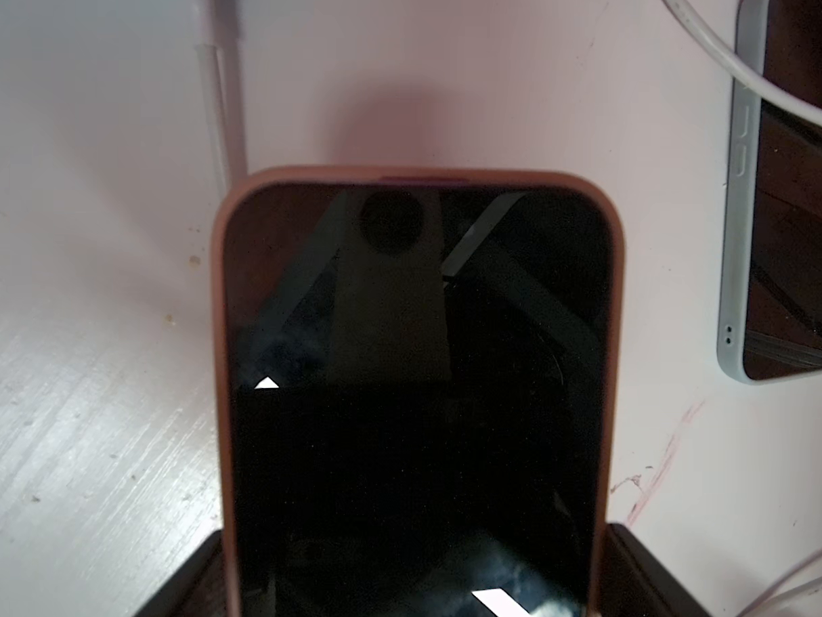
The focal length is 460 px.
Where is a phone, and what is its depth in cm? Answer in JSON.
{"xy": [419, 296], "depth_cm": 8.1}
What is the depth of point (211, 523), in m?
0.139
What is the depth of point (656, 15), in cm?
16.5
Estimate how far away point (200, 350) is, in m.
0.132
